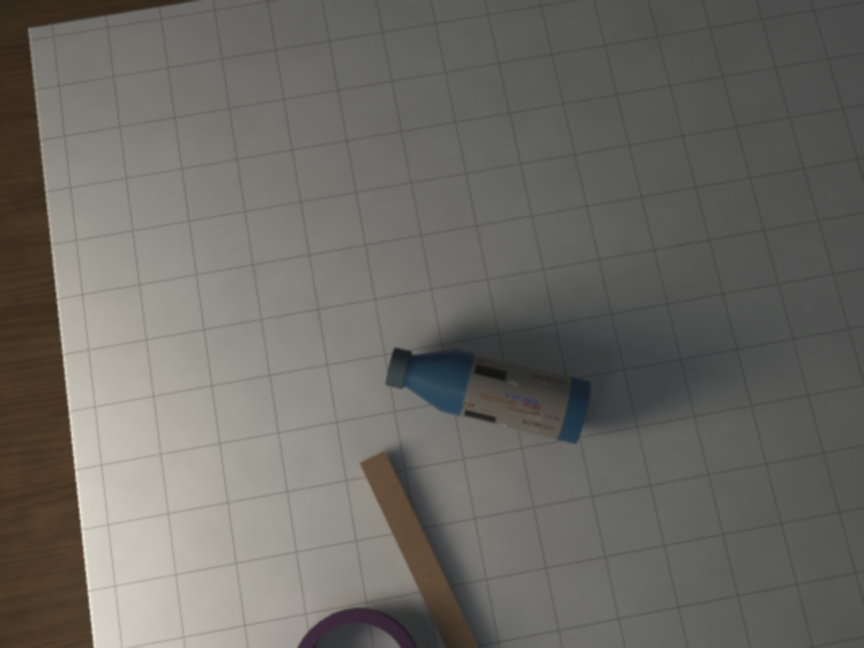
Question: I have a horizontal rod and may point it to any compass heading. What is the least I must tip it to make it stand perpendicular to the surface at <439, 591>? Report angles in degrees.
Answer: 90 degrees

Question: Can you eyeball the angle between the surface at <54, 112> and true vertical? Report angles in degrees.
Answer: 90 degrees

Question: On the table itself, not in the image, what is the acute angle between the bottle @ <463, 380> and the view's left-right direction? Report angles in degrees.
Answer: 14 degrees

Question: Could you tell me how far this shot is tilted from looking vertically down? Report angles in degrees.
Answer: 12 degrees

